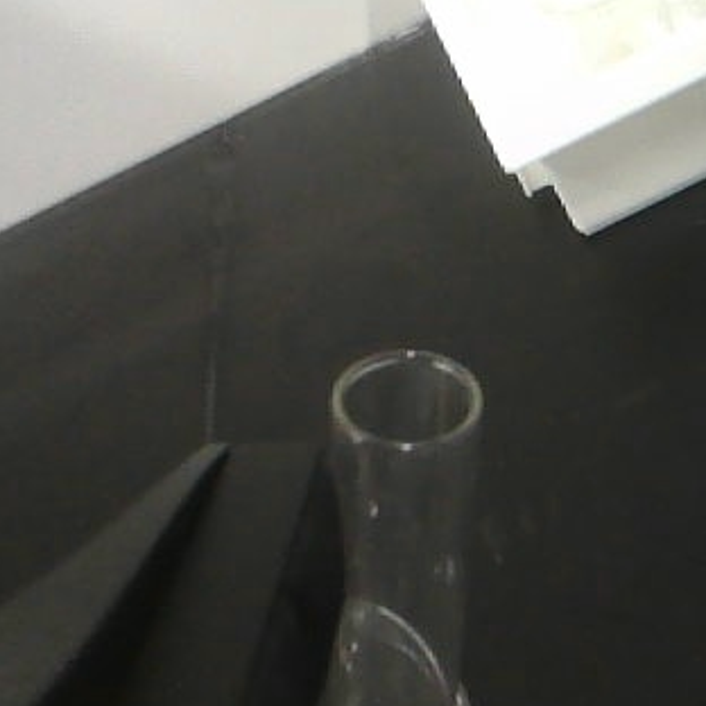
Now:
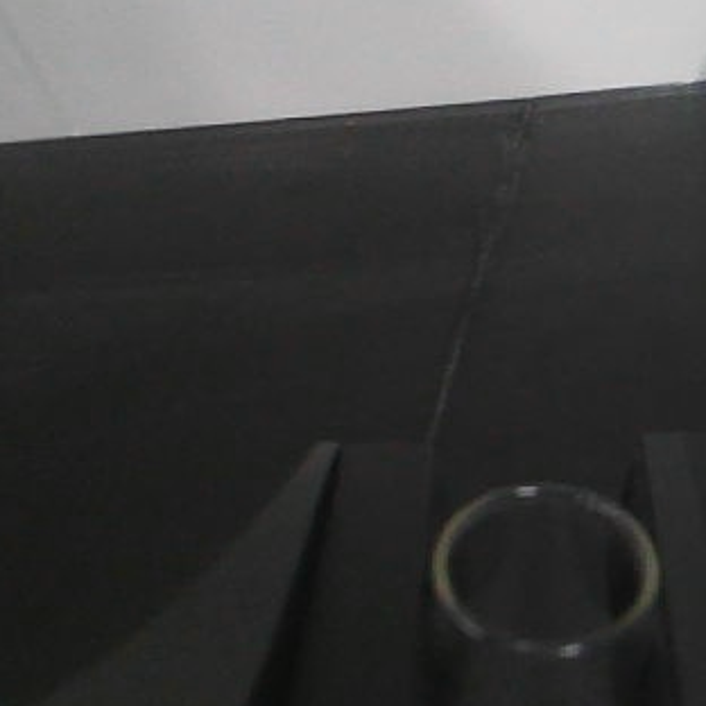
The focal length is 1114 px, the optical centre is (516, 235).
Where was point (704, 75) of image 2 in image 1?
[374, 39]
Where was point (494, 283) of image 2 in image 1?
[232, 298]
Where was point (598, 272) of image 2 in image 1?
[321, 249]
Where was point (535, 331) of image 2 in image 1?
[278, 324]
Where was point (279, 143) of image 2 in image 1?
[3, 255]
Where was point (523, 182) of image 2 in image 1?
[238, 197]
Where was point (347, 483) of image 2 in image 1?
on the gripper
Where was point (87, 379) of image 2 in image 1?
out of view
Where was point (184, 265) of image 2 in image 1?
out of view
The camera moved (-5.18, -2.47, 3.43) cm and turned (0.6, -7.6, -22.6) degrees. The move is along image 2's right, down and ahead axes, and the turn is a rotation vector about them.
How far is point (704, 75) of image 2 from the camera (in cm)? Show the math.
Match in image 1: (374, 39)
Lens distortion: small
Corrected for the turn = (374, 39) rotated by (-0.6, 7.6, 22.6) degrees = (602, 41)
Shift in x = 602 − 704 = -102 px
Pixels from centre = 602 − 516 = 86 px
Depth = (focal length × move right − pixels from centre × move ahead) ÷ shift = (1114 × (-5.18) − 86 × 3.43) ÷ (-102) = (-5770.52 − 294.98) ÷ (-102) = -6065.5 ÷ (-102) = 59.5 cm
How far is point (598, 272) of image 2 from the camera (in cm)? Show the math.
Match in image 1: (321, 249)
Lens distortion: small
Corrected for the turn = (321, 249) rotated by (-0.6, 7.6, 22.6) degrees = (474, 214)
Shift in x = 474 − 598 = -124 px
Pixels from centre = 474 − 516 = -42 px
Depth = (focal length × move right − pixels from centre × move ahead) ÷ shift = (1114 × (-5.18) − (-42) × 3.43) ÷ (-124) = (-5770.52 − (-144.06)) ÷ (-124) = -5626.46 ÷ (-124) = 45.4 cm
